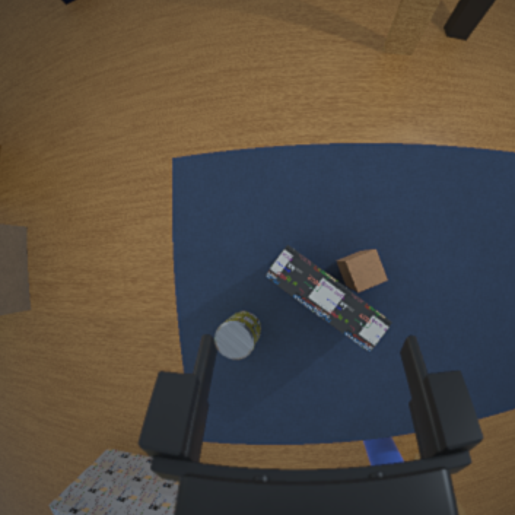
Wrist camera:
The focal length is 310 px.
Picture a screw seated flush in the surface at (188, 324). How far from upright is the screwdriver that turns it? roughly 0°
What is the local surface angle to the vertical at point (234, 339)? roughly 90°
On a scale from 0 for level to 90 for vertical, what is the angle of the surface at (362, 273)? roughly 0°
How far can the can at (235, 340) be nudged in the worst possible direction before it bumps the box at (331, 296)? roughly 99 mm
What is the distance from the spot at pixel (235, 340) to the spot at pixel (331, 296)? roughly 195 mm
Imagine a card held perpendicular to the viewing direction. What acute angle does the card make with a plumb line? roughly 82°
